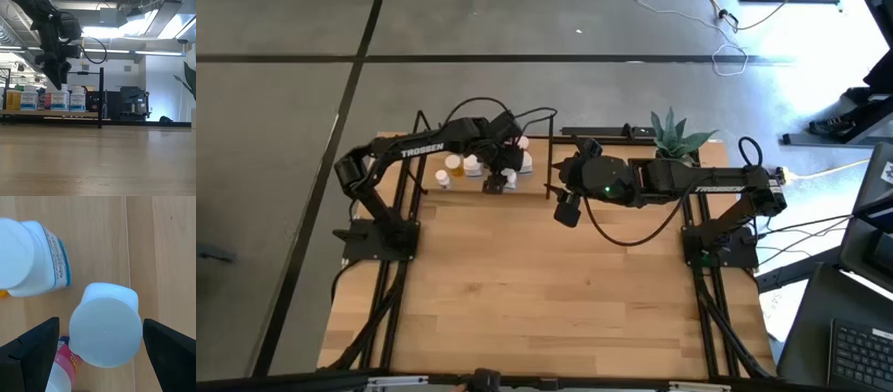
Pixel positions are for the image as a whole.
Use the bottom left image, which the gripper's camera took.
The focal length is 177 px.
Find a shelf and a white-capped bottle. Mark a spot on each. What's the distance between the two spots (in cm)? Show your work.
Shelf: pixel (171, 261), depth ≈ 20.6 cm
White-capped bottle: pixel (106, 329), depth ≈ 9.3 cm
Gap in the image plane ≈ 10.7 cm
Depth gap = 20.6 - 9.3 = 11.3 cm
Straight-line distance = sqrt(gap in the image plane^2 + depth gap^2) = sqrt(10.7^2 + 11.3^2) = 15.6 cm
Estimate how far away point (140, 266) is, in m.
0.212
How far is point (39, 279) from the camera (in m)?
0.118
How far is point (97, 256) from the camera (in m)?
0.175
